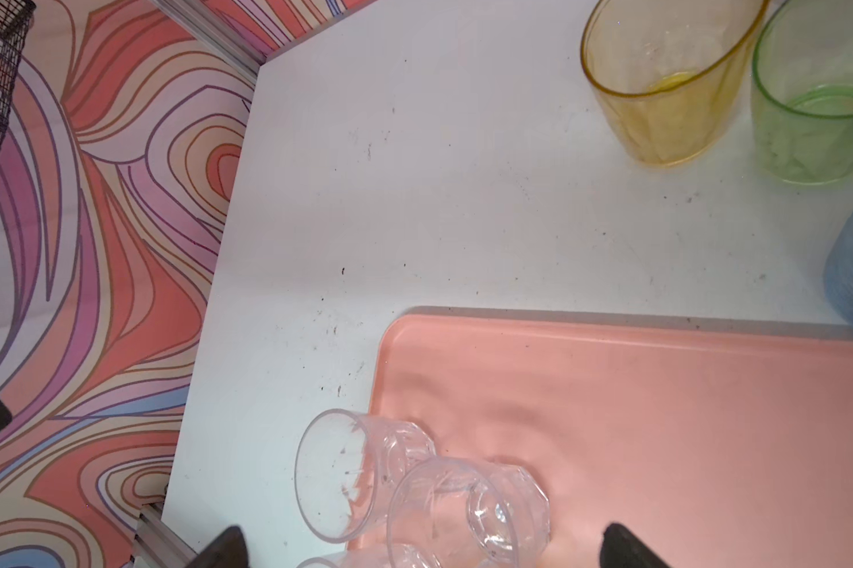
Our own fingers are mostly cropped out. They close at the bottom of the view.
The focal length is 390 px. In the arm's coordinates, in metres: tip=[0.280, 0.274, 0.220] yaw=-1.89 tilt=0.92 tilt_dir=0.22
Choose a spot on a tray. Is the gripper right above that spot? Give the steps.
Tray: pixel (724, 430)
Going straight down, the gripper lands at: (596, 488)
Gap right in the image ≈ 0.075 m
Gap up in the image ≈ 0.033 m
Image right, in the arm's axes = (cos(yaw), sin(yaw)) = (cos(-1.89), sin(-1.89)) = (-0.314, -0.949)
Image up, in the arm's axes = (-sin(yaw), cos(yaw)) = (0.949, -0.314)
Move = gap right × image right + gap up × image up = 0.075 × (-0.314, -0.949) + 0.033 × (0.949, -0.314) = (0.008, -0.082) m
Goal = tip + move = (0.280, 0.274) + (0.008, -0.082) = (0.288, 0.192) m
Length of the move = √(0.008² + (-0.082)²) = 0.082 m
Lined up (within 0.02 m)? 0.082 ≥ 0.02, so no
